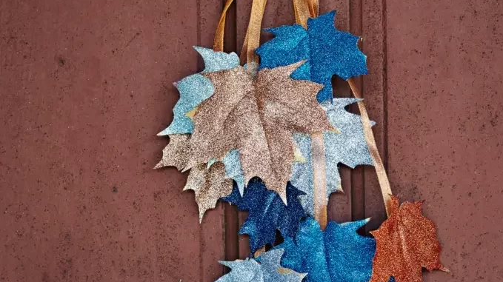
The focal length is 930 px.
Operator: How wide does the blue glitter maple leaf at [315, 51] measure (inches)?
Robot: Roughly 3.4 inches.
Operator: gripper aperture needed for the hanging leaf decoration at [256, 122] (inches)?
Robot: Roughly 4.4 inches.
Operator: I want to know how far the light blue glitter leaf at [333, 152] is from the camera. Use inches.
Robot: Roughly 30.0 inches.
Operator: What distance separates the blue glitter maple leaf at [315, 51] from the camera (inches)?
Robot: Roughly 29.8 inches.
